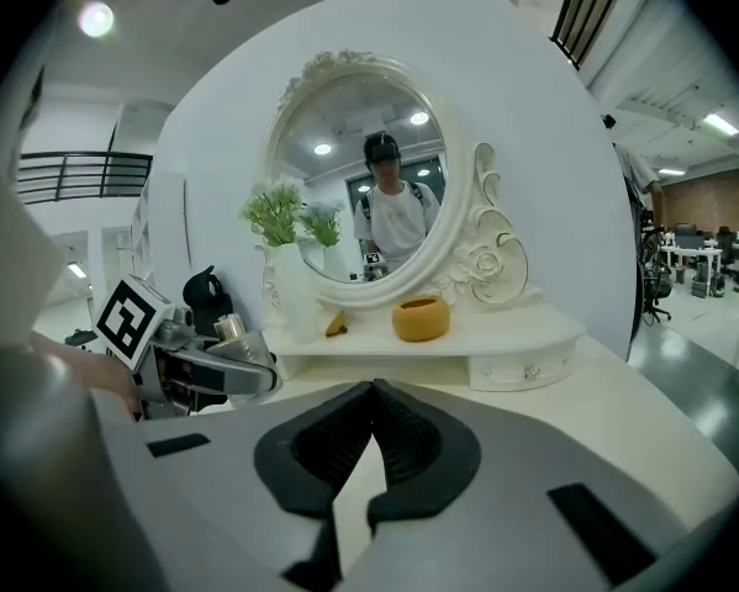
What is the distance between the spot at (x=358, y=448) and the spot at (x=491, y=159), measured point to point? (in mm) Reply in plain English. Answer: About 439 mm.
The spot at (x=337, y=455) vs the spot at (x=364, y=123), which is nearer the lens? Reply in plain English. Answer: That's the spot at (x=337, y=455).
Distance of the spot at (x=293, y=283) from the lens? (in mm) Reply in plain English. Answer: Somewhere near 351 mm.
I'm wondering how far the spot at (x=293, y=283) is from the spot at (x=521, y=265). (in mm) Reply in plain English. Answer: About 433 mm apart.
What is the depth value of the spot at (x=521, y=265)? (in mm) Reply in plain English. Answer: The camera is 276 mm from the spot at (x=521, y=265).
Check whether the distance from the camera to the spot at (x=491, y=159) is below 590 mm. (yes/no) Answer: Yes
Find the depth of the spot at (x=442, y=201). (in mm) Reply in plain English. Answer: That's 307 mm.
Range to the spot at (x=358, y=448)? (in mm) Reply in plain English. Answer: It's roughly 84 mm from the lens.
